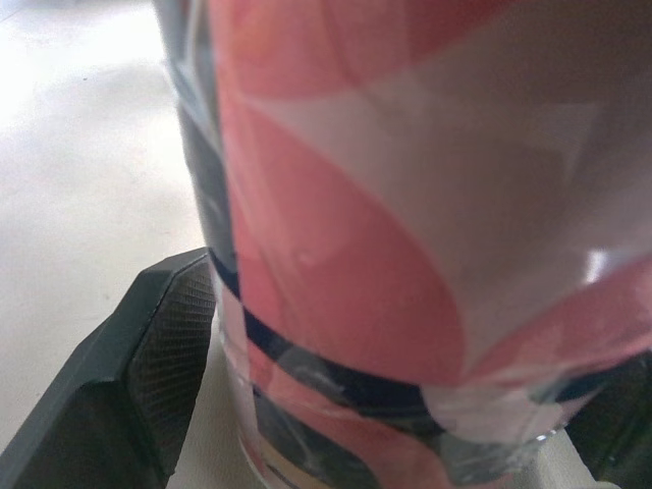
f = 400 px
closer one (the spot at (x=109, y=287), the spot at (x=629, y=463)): the spot at (x=629, y=463)
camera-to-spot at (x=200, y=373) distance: 8 cm
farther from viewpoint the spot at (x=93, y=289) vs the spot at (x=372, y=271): the spot at (x=93, y=289)
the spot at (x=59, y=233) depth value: 12 cm
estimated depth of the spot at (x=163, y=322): 7 cm
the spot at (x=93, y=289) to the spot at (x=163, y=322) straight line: 5 cm
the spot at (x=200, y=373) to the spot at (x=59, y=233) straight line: 8 cm
